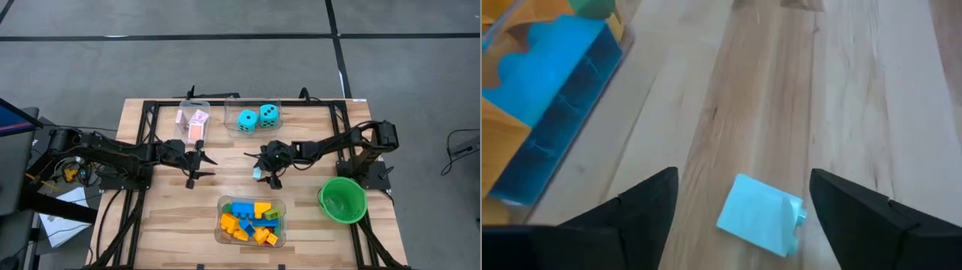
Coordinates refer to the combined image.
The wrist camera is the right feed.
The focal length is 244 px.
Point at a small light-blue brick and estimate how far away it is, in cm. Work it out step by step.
Pixel: (761, 216)
Opposite edges: (725, 199), (796, 229)
Apparent size = √((796 − 725)² + (229 − 199)²) = 77 px
True size ≈ 4.1 cm
Distance = focal length × true size ÷ apparent size = 244 × 4.1 ÷ 77 = 13.0 cm
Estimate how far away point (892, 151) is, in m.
0.161
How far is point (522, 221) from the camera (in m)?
0.143
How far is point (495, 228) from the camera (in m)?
0.035
